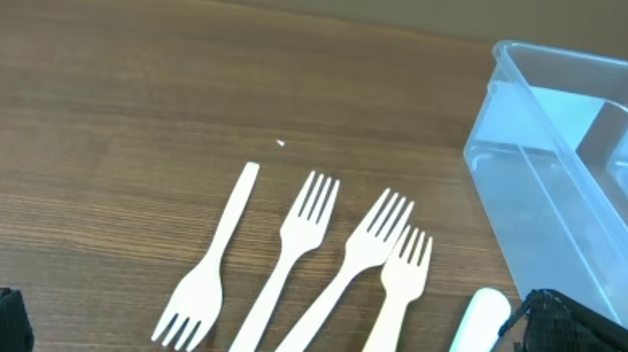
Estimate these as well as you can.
Q: how far ahead along the gripper direction is the white fork at 372,238
Answer in m. Format: JSON
A: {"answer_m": 0.202}
Q: How far is it from the fingertips to the white utensil at 194,306 in m? Format: JSON
A: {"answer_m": 0.195}
Q: Tell me if the white fork at 372,238 is further right than the fingers. Format: JSON
A: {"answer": true}
